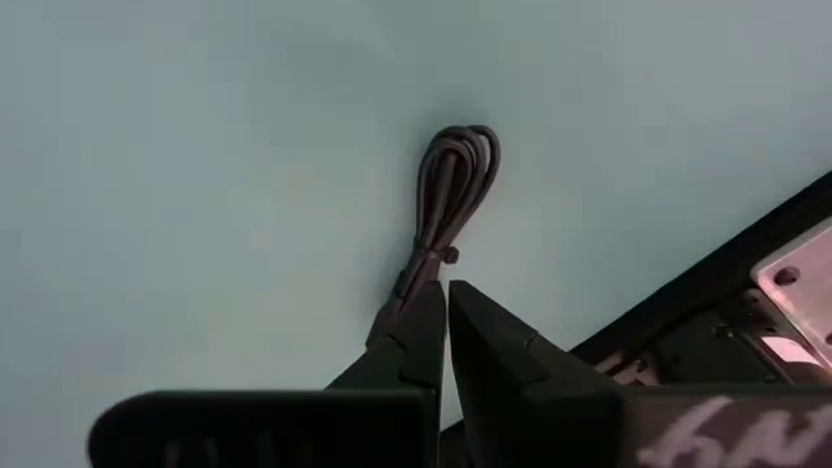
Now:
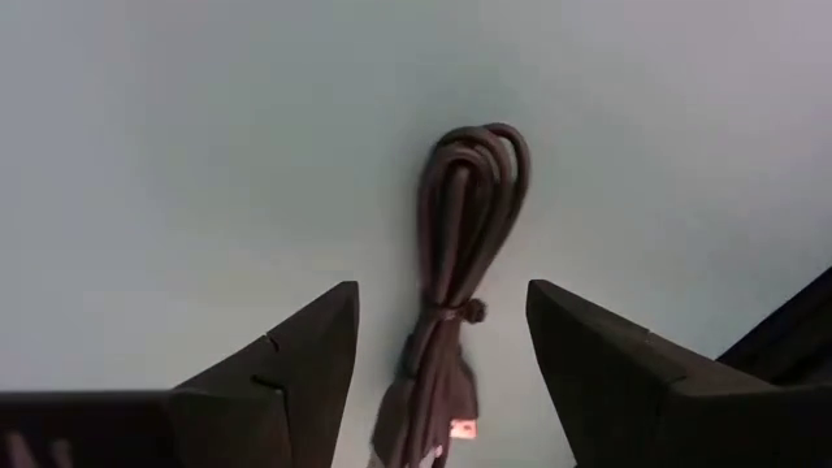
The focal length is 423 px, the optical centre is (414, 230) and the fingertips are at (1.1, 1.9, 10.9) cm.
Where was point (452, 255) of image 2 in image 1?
[439, 214]
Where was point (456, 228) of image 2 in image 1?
[444, 195]
